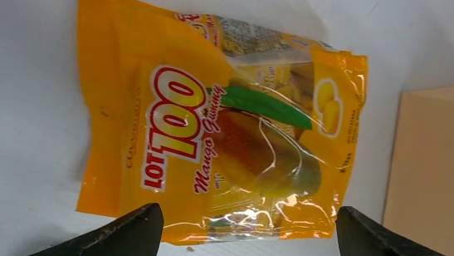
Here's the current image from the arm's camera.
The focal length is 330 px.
the packet forward distance from tips along the gripper's pointing direction - 55 mm
the packet L-R distance from jaws - left: 13 mm
